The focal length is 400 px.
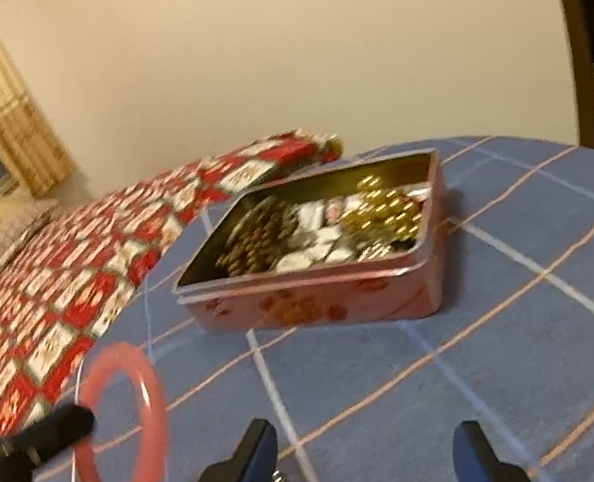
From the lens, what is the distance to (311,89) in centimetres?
156.7

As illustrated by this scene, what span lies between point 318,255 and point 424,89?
1232 mm

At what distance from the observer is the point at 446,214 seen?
310mm

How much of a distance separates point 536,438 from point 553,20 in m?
1.333

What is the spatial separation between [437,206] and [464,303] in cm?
7.7

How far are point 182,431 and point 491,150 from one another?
0.369 metres

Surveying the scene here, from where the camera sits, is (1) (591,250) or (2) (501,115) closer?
(1) (591,250)

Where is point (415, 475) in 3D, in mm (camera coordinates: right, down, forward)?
(52, 106, 152)

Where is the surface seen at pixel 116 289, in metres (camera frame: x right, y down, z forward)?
(-0.236, 0.052, 0.481)

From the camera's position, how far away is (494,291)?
22.3 centimetres

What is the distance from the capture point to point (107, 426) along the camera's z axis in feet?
0.897

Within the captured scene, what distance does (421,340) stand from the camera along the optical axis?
8.60 inches

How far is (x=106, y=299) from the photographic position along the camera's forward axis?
1.563 feet

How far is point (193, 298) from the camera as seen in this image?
298 millimetres

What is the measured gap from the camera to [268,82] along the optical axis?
164.0 cm

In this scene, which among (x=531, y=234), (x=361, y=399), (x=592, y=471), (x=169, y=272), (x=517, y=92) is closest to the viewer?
(x=592, y=471)

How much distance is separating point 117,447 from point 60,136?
2417 millimetres

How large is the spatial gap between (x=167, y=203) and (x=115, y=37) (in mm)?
1807

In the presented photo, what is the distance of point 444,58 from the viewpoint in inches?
48.42

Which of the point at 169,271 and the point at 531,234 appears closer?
the point at 531,234

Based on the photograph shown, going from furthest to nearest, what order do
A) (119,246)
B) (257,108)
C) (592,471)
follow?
(257,108), (119,246), (592,471)

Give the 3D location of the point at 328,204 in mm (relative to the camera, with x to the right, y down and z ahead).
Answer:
(30, -36, 389)

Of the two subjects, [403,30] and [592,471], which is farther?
[403,30]
